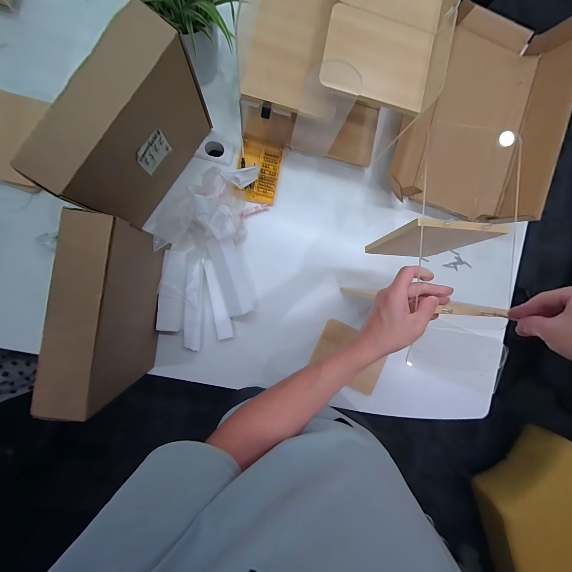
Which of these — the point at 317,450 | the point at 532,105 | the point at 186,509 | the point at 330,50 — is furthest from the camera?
the point at 532,105

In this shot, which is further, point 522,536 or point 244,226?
point 522,536

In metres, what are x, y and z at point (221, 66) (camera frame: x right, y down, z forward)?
(-0.164, -0.560, 0.657)

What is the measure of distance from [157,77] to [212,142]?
0.20 m

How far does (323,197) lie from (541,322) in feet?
1.79

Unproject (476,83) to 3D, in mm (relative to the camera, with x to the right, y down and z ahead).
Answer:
(591, -630, 800)

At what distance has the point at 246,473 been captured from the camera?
284 millimetres

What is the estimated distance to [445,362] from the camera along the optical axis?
77.0 centimetres

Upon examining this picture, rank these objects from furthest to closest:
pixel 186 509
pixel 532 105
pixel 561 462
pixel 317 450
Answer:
1. pixel 561 462
2. pixel 532 105
3. pixel 317 450
4. pixel 186 509

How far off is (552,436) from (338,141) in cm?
168.8

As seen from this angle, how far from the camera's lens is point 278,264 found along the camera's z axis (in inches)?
27.85

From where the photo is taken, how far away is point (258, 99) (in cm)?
52.0

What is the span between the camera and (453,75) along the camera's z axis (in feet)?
2.65

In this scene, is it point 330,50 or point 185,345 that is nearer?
point 330,50

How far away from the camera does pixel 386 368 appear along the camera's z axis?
29.73 inches

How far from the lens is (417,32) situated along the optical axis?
471 mm

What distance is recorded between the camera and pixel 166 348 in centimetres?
69.3

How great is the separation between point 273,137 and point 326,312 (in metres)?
0.49

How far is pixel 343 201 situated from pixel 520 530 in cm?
180.2

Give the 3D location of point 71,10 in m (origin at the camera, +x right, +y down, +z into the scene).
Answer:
(-0.533, -0.685, 0.641)

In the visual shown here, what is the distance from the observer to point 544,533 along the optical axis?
119.4 cm

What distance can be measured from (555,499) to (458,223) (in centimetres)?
167.0
